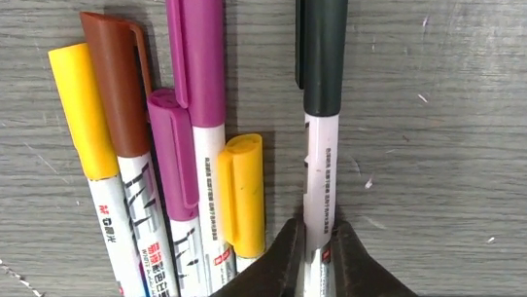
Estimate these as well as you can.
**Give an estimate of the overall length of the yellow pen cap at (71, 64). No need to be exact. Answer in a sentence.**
It measures roughly 40 millimetres.

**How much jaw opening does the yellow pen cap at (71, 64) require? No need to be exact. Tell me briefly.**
11 millimetres or so.

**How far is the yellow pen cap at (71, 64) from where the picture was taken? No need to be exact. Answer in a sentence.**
It's about 117 millimetres away.

